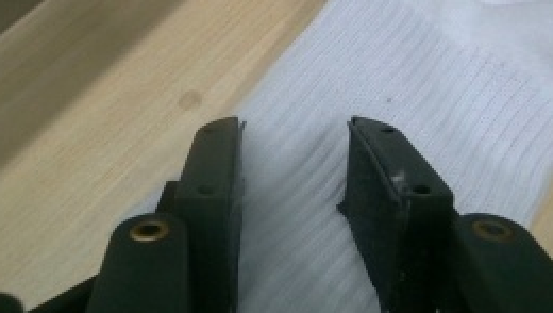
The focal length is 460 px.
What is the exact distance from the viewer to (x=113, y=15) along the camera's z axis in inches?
5.34

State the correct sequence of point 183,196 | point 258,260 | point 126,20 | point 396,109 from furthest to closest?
point 126,20 → point 396,109 → point 258,260 → point 183,196

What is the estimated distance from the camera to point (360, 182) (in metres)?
0.089

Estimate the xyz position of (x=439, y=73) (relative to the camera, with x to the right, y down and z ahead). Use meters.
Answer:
(0.042, -0.022, 0.122)

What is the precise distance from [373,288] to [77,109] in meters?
0.087

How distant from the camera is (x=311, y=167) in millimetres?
102

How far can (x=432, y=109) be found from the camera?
0.377 ft

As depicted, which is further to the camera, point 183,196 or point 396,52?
point 396,52

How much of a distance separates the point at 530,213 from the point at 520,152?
0.014 meters

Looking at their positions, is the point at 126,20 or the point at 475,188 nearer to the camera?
the point at 475,188

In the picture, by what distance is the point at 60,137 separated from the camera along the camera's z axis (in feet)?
0.389

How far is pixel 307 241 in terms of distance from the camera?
0.095 meters

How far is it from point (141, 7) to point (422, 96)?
0.087m

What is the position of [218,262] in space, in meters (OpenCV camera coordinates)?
(-0.009, 0.016, 0.072)

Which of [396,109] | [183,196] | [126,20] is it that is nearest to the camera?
[183,196]

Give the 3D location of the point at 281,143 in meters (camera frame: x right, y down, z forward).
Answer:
(0.001, -0.003, 0.103)

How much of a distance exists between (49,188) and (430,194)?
0.090 meters

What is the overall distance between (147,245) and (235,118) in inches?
1.56

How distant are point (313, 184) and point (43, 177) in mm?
68

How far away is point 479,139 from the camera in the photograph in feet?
0.364

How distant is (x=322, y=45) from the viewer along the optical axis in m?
0.120

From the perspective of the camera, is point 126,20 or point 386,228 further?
point 126,20

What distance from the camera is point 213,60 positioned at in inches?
5.23
